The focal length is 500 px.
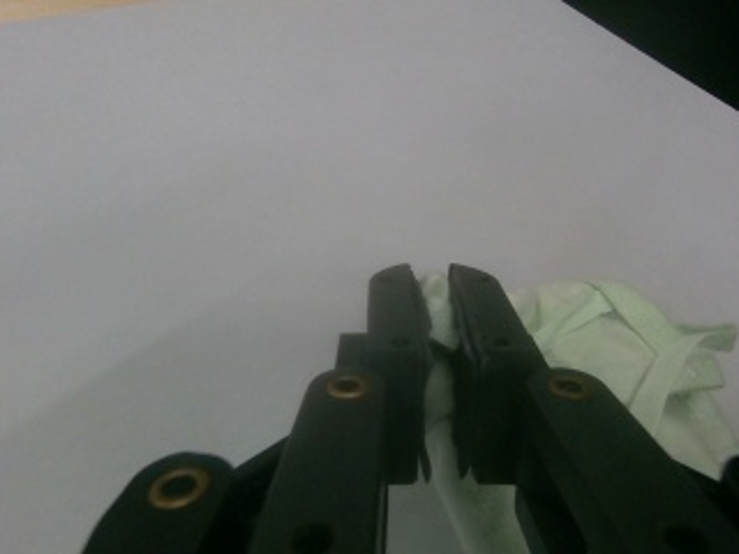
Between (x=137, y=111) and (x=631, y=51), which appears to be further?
(x=631, y=51)

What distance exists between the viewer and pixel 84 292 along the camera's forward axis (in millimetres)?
157

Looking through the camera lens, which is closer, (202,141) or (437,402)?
(437,402)

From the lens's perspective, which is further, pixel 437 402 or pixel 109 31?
pixel 109 31

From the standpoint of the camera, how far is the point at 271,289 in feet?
0.560

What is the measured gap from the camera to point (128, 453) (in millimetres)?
132

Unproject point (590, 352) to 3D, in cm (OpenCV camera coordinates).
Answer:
(6.3, 2.2, 14.2)

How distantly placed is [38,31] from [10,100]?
5.1 cm

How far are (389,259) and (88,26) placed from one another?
18.5 centimetres

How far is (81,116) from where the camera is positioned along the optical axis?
20.2 centimetres

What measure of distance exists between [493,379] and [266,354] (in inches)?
3.78

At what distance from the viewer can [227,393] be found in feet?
0.483

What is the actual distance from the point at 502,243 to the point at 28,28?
230mm

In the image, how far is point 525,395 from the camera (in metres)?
0.072

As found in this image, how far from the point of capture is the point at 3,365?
139 mm

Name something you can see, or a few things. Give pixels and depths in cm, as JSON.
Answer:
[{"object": "cloth", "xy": [631, 340], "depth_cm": 13.8}]

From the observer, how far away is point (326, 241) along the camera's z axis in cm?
18.9

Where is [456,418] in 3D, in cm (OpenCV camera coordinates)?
(1.6, 2.6, 9.0)
